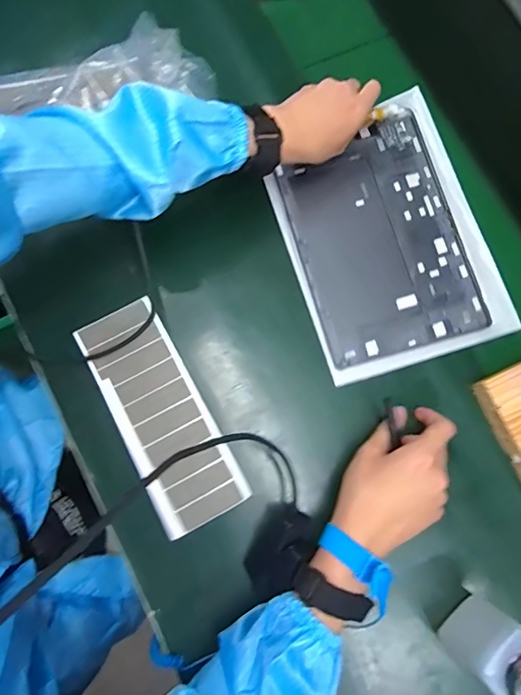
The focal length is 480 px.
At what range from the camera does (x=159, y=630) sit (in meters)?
0.426

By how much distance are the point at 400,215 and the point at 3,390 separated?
542 millimetres

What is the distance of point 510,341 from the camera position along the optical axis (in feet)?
1.609

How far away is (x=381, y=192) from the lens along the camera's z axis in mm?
513

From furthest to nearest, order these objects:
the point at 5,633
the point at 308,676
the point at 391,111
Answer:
the point at 391,111 > the point at 308,676 > the point at 5,633

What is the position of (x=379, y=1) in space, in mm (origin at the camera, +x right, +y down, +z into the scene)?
(145, -421, 582)

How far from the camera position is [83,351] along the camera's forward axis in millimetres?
465

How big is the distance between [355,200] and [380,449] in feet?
0.858

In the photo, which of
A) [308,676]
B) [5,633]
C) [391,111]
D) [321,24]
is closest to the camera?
[5,633]

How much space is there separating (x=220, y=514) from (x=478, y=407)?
27.6 centimetres

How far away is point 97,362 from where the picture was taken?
464 mm

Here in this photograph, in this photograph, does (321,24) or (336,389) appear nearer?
(336,389)

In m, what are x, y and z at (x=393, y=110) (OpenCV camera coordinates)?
(0.135, -0.241, 0.486)

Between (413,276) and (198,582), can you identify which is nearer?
(198,582)

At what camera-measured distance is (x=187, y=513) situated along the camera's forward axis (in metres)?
0.444

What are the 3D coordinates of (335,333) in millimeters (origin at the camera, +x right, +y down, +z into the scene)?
(75, -14, 479)

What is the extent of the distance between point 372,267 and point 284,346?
0.410 ft

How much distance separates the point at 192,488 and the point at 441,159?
1.429 ft

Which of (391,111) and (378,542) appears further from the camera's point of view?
(391,111)

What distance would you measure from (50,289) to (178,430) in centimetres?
21.0

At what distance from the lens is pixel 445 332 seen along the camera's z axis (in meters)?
0.485

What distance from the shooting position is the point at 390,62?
1.881ft

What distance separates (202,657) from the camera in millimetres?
412
